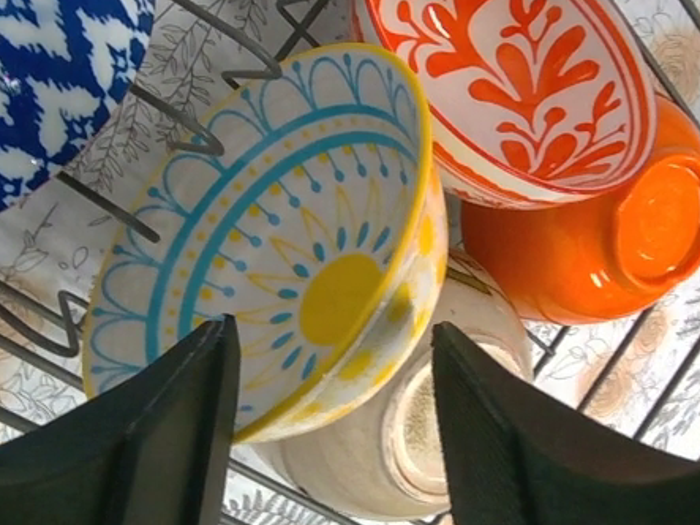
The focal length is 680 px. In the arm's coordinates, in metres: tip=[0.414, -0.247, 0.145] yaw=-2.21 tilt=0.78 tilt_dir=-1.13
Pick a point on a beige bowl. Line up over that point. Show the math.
Beige bowl: at (364, 464)
Where the gripper would land: (331, 328)
Error right in the picture ≈ 0.033 m
Error up in the picture ≈ -0.065 m
Picture right, in the arm's axes = (cos(yaw), sin(yaw)) = (cos(-2.21), sin(-2.21)) = (-0.597, -0.803)
Picture up, in the arm's axes = (-sin(yaw), cos(yaw)) = (0.803, -0.597)
Move = error right × picture right + error up × picture up = 0.033 × (-0.597, -0.803) + (-0.065) × (0.803, -0.597) = (-0.072, 0.012) m
Goal = tip + move = (0.414, -0.247) + (-0.072, 0.012) = (0.342, -0.235) m
Distance to move = √((-0.072)² + 0.012²) = 0.073 m
Lined up before the move (within 0.02 m)? 0.073 ≥ 0.02, so no
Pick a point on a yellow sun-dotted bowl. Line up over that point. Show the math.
Yellow sun-dotted bowl: at (297, 220)
Where the gripper would land: (331, 328)
Error right in the picture ≈ 0.014 m (measured in the arm's xy plane; from this camera angle, the point appears left of the landing spot)
Error up in the picture ≈ 0.014 m
Picture right, in the arm's axes = (cos(yaw), sin(yaw)) = (cos(-2.21), sin(-2.21)) = (-0.597, -0.803)
Picture up, in the arm's axes = (-sin(yaw), cos(yaw)) = (0.803, -0.597)
Move = error right × picture right + error up × picture up = 0.014 × (-0.597, -0.803) + 0.014 × (0.803, -0.597) = (0.003, -0.020) m
Goal = tip + move = (0.414, -0.247) + (0.003, -0.020) = (0.417, -0.267) m
Distance to move = √(0.003² + (-0.020)²) = 0.02022 m
Lined up before the move (within 0.02 m)? 0.02022 ≥ 0.02, so no
